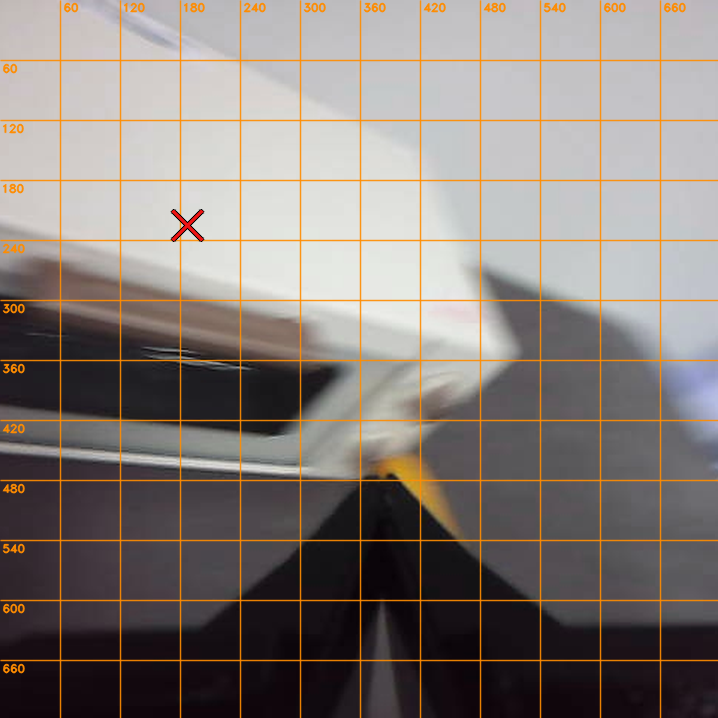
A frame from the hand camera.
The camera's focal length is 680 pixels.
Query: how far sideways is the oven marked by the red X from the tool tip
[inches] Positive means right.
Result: -3.6
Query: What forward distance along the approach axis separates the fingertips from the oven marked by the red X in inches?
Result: 8.7
